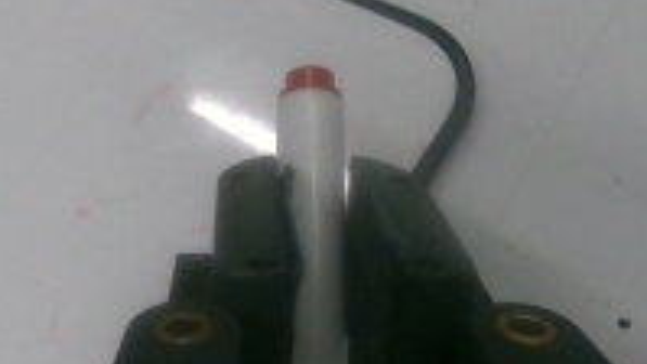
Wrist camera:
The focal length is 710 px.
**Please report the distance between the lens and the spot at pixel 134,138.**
Approximately 6 in

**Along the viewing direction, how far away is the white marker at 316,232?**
Approximately 4 in

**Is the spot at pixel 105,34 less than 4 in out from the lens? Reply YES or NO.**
NO

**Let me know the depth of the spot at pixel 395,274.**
Approximately 3 in

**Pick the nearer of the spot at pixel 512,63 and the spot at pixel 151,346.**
The spot at pixel 151,346

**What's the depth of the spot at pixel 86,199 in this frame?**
Approximately 5 in

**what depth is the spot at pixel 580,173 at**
Approximately 5 in

